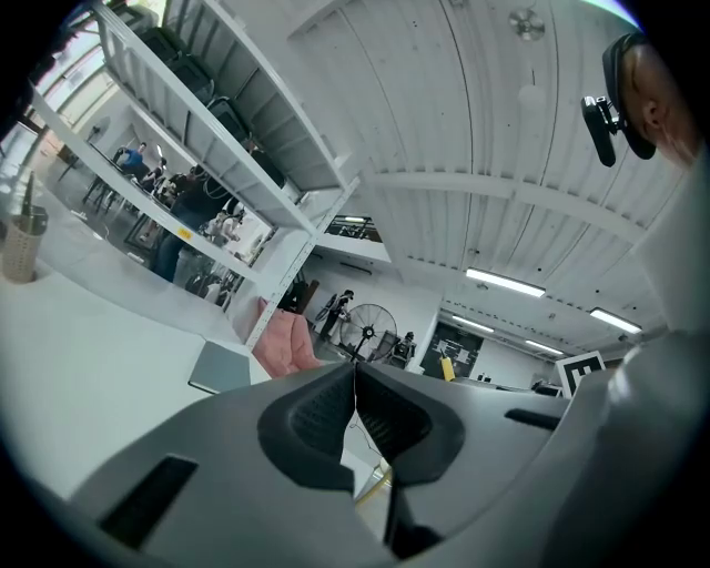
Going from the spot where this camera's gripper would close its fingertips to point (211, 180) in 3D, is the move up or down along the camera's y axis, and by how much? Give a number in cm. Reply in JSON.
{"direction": "up", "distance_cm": 83.3}

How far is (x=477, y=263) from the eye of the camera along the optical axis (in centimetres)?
276.2

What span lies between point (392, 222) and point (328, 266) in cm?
367.9

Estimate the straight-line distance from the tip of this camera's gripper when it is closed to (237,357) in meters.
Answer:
0.58

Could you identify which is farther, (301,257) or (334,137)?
(334,137)

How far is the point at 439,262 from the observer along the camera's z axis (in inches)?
136.66

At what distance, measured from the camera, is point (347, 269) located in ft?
19.48

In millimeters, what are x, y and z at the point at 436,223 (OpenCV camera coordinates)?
(1325, -962, 2549)

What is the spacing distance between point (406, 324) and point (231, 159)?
4.76 metres

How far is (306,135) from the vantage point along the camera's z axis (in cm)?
87.1

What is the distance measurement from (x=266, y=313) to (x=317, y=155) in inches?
44.16

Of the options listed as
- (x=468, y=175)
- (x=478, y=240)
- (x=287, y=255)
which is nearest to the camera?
(x=287, y=255)

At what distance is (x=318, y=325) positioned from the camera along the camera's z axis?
4.99 m

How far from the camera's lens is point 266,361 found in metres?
1.06

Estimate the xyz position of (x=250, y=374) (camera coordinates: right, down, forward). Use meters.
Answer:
(-0.334, 0.293, 0.442)

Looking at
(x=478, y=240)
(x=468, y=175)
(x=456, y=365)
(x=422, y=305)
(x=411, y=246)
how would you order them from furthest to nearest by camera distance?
(x=456, y=365) > (x=422, y=305) > (x=411, y=246) > (x=478, y=240) > (x=468, y=175)

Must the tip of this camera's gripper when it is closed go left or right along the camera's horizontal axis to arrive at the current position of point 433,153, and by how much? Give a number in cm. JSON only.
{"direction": "right", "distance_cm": 87.4}

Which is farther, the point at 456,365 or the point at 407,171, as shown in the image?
the point at 456,365

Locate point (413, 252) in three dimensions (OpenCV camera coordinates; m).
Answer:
(1.292, -0.666, 3.678)

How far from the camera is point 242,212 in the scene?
1192 mm

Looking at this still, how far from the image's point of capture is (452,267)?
337.9 cm

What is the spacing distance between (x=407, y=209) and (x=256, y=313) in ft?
8.56

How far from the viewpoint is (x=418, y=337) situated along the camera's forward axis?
4276 millimetres

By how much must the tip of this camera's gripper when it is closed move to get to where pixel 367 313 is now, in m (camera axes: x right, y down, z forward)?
(0.171, 0.437, 2.456)

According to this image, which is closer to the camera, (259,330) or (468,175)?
(259,330)

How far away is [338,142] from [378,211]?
1.22 meters

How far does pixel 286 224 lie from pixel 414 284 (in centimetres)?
435.5
